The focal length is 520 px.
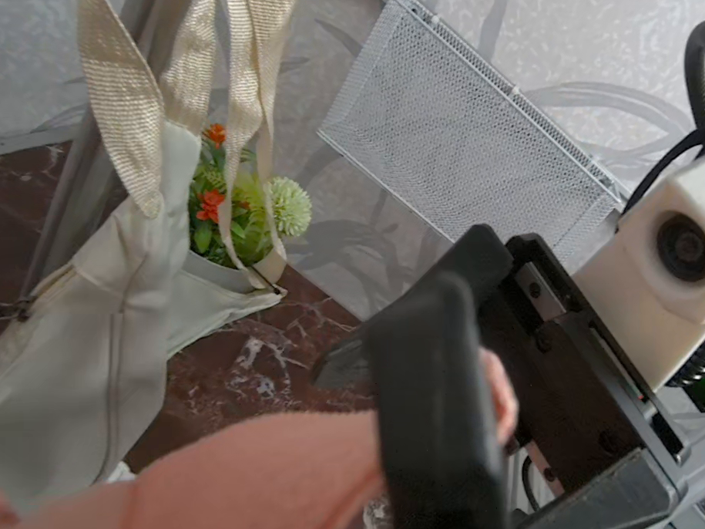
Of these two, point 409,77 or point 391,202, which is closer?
point 409,77

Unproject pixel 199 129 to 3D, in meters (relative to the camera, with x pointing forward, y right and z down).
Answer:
(0.313, -0.079, -0.068)

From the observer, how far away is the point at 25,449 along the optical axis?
1.003 feet

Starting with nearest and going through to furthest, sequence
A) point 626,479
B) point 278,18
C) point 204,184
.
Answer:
point 626,479 < point 278,18 < point 204,184

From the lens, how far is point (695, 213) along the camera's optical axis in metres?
0.12

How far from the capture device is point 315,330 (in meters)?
0.73

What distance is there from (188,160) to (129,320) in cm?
8.9

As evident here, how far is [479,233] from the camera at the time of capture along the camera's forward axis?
18.7 centimetres

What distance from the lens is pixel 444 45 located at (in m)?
0.67

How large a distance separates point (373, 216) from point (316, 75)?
7.85 inches

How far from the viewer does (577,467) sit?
0.18 m

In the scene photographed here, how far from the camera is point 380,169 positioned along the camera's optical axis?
0.72 metres

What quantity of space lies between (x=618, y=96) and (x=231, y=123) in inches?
21.58

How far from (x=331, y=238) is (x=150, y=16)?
1.944 ft

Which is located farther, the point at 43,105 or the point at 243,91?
the point at 43,105

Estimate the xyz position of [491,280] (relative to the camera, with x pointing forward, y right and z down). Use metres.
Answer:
(0.182, 0.051, 0.005)

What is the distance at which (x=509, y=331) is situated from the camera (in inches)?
7.76

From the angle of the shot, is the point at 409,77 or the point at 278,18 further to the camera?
the point at 409,77

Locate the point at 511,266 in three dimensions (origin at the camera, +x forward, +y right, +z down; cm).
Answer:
(18.3, 5.9, 0.1)

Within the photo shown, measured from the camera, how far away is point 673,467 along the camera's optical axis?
0.15 metres

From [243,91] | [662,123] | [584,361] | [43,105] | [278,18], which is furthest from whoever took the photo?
[43,105]

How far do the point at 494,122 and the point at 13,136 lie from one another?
22.42 inches

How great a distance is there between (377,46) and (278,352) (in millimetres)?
368
